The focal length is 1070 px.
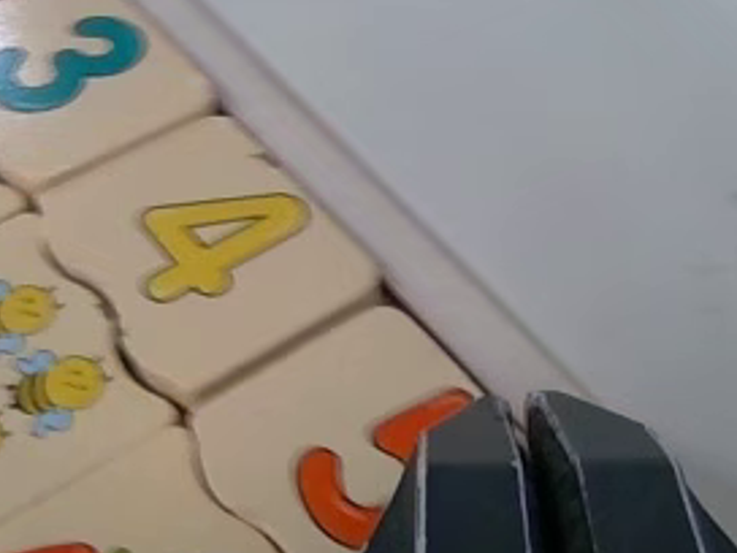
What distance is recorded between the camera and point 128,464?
10.4 centimetres

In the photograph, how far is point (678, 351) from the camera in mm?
114

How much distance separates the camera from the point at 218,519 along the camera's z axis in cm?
10.0

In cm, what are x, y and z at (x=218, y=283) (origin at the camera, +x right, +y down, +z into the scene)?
(-1.7, 0.1, 11.8)

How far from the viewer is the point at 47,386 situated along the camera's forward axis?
0.11 m

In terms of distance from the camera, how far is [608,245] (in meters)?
0.12

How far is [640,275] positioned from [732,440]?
2.3 cm

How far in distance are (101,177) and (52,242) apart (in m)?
0.01

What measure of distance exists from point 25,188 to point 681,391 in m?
0.08

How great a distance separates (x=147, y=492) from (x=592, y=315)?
0.05 m

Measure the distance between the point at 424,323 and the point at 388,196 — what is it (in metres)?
0.02

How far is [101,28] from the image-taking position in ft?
0.48

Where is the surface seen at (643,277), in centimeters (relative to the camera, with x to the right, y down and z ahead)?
(3.2, 0.0, 12.1)

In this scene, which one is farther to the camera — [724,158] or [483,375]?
[724,158]

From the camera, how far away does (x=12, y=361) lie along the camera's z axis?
0.11 m

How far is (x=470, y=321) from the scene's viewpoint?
117 millimetres

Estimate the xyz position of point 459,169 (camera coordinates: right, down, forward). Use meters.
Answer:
(0.011, -0.013, 0.133)

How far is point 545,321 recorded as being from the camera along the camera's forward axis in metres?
0.12

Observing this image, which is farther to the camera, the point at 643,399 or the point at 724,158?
the point at 724,158
